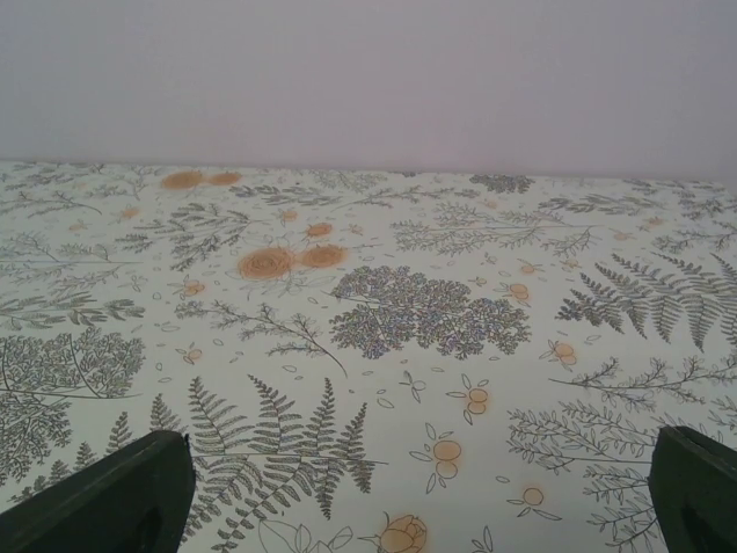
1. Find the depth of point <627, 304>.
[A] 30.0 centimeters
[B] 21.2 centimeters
[A] 30.0 centimeters
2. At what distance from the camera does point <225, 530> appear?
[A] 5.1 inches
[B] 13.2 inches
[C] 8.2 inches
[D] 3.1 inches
[C] 8.2 inches
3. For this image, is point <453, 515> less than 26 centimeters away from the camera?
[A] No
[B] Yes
[B] Yes
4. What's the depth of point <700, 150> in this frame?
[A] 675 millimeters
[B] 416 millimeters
[B] 416 millimeters
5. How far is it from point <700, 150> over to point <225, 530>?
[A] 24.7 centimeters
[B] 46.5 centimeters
[B] 46.5 centimeters
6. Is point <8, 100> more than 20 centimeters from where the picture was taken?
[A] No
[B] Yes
[B] Yes
